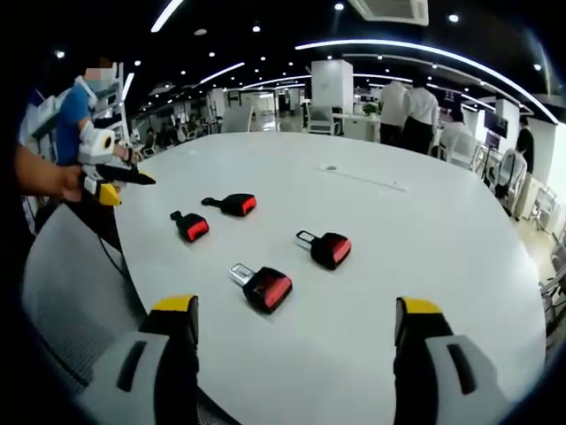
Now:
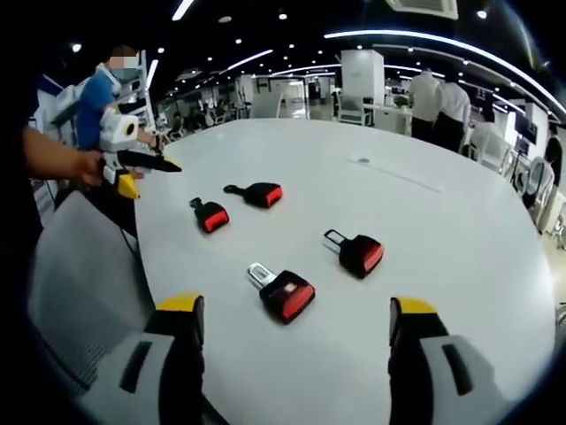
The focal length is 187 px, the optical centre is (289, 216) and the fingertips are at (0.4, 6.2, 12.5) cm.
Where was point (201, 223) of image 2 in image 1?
[183, 233]
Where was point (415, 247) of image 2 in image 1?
[382, 241]
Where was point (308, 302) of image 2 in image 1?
[287, 293]
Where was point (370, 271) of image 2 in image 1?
[339, 262]
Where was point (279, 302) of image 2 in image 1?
[262, 294]
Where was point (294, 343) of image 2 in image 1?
[277, 330]
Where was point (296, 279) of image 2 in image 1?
[275, 273]
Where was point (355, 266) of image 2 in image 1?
[325, 259]
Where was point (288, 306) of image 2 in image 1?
[270, 297]
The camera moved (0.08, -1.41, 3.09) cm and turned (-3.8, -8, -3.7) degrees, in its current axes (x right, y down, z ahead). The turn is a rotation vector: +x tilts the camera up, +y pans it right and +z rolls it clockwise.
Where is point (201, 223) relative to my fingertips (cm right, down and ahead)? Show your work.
Match in image 1: (183, 233)
Lens distortion: too large to triangulate
Depth ≈ 31.0 cm
Right of the camera ≈ -16.0 cm
Down from the camera ≈ 1.2 cm
Offset = (right, down, depth) - fingertips = (-16.0, 1.2, 31.0) - (0.4, 6.2, 12.5) = (-16.4, -5.0, 18.5) cm
Between the fingers? no
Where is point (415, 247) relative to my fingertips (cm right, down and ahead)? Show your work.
Match in image 1: (382, 241)
Lens distortion: too large to triangulate
Depth ≈ 24.9 cm
Right of the camera ≈ 20.1 cm
Down from the camera ≈ 4.9 cm
Offset = (right, down, depth) - fingertips = (20.1, 4.9, 24.9) - (0.4, 6.2, 12.5) = (19.7, -1.3, 12.4) cm
Between the fingers? no
